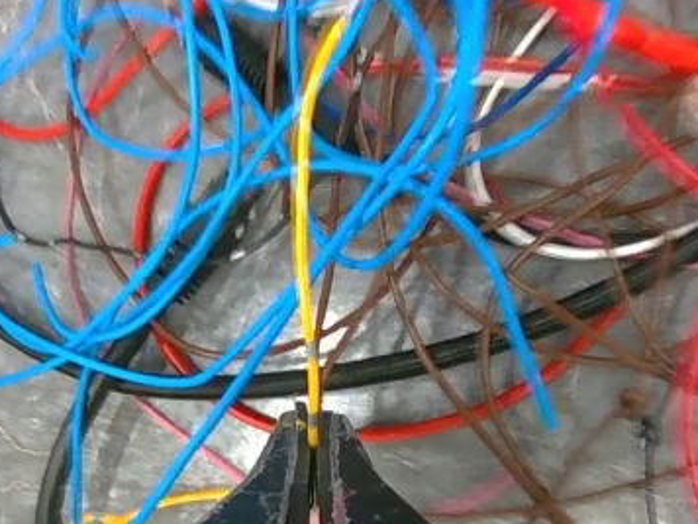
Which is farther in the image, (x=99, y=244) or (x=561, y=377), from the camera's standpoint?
(x=99, y=244)

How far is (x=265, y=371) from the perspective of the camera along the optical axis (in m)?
0.179

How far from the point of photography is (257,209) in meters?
0.188

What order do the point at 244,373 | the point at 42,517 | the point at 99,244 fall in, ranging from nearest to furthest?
the point at 244,373, the point at 42,517, the point at 99,244

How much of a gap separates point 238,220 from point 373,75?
0.153ft

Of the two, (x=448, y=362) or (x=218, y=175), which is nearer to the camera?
(x=448, y=362)

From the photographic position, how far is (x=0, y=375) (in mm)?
200

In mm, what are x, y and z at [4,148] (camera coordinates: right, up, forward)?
(-95, 31, 212)

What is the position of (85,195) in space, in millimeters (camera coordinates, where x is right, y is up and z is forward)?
(-70, 17, 203)

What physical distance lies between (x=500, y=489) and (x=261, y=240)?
0.080 meters

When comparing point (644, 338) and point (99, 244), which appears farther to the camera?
point (99, 244)

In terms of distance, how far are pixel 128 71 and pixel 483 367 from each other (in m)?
0.117

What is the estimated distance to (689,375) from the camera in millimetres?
156

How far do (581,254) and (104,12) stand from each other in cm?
13.6

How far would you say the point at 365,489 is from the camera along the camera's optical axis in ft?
0.332

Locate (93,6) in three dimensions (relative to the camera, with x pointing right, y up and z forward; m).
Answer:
(-0.069, 0.068, 0.210)

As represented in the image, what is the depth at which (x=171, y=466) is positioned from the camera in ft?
0.561

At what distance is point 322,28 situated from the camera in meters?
0.185

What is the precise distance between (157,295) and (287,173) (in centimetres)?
4.1

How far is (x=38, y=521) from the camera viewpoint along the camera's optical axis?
0.570ft

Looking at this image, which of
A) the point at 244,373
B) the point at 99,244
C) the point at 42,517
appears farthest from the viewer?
the point at 99,244

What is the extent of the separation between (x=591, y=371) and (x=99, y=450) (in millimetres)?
120

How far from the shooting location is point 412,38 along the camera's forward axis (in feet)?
0.595
